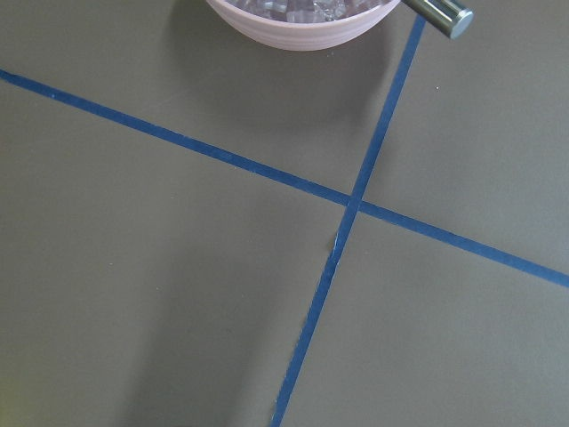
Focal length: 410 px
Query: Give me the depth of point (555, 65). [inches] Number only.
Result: 14.7
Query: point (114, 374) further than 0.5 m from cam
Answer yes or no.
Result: No
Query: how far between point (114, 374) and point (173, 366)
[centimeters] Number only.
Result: 5.1
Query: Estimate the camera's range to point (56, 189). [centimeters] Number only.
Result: 36.6
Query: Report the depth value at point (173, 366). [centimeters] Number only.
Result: 34.8
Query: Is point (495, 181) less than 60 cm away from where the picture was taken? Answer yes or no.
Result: Yes
